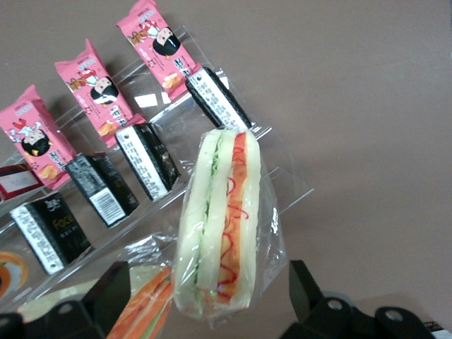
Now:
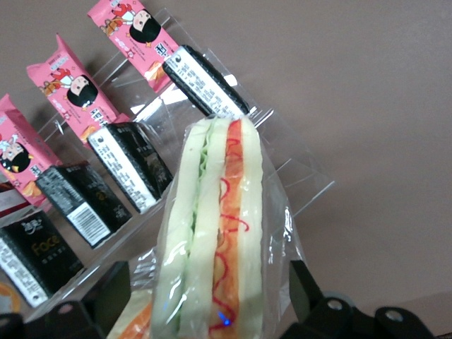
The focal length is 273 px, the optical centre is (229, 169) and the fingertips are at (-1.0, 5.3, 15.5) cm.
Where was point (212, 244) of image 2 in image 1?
[221, 226]
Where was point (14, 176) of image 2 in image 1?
[33, 159]
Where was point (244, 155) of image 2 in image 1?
[247, 162]
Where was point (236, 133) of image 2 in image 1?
[241, 143]
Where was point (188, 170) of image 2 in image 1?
[203, 169]
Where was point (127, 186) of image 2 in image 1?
[144, 177]
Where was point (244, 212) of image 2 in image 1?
[245, 205]
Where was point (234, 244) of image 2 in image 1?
[237, 226]
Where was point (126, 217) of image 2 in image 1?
[135, 203]
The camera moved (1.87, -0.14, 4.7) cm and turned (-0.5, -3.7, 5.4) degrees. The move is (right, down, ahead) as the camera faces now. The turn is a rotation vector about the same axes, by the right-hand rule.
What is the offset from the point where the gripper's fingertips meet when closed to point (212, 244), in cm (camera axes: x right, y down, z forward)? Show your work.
Same point in image 1: (221, 226)
Lens distortion: small
With the camera's turn undone = (221, 226) rotated by (0.5, 3.7, -5.4) degrees = (244, 223)
Disparity in x = 244 - 212 = 32 px
Pixels from centre = 244 - 229 = 15 px
Depth = (focal length * move right - pixels from centre * move ahead) / disparity = (273 * 1.87 - 15 * 4.7) / 32 = (510.51 - 70.5) / 32 = 440.01 / 32 = 13.8 cm
Right of the camera = (x - centre x) * depth / focal length = (212 - 229) * 13.8 / 273 = -0.9 cm
Down from the camera = (y - centre y) * depth / focal length = (244 - 169) * 13.8 / 273 = 3.8 cm
Offset = (right, down, depth) - fingertips = (-0.9, 3.8, 13.8) - (-1.0, 5.3, 15.5) = (0.1, -1.5, -1.7) cm
Is that point where the fingertips would close? maybe
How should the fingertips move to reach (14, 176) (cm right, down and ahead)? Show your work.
Same point in image 1: (33, 159)
Lens distortion: small
With the camera's turn undone = (33, 159) rotated by (0.5, 3.7, -5.4) degrees = (58, 174)
Disparity in x = 58 - 14 = 44 px
Pixels from centre = 58 - 229 = -171 px
Depth = (focal length * move right - pixels from centre * move ahead) / disparity = (273 * 1.87 - (-171) * 4.7) / 44 = (510.51 - (-803.7)) / 44 = 1314.21 / 44 = 29.9 cm
Right of the camera ≈ -23.8 cm
Down from the camera ≈ 0.7 cm
Offset = (right, down, depth) - fingertips = (-23.8, 0.7, 29.9) - (-1.0, 5.3, 15.5) = (-22.8, -4.6, 14.4) cm
Is that point where the fingertips would close? no
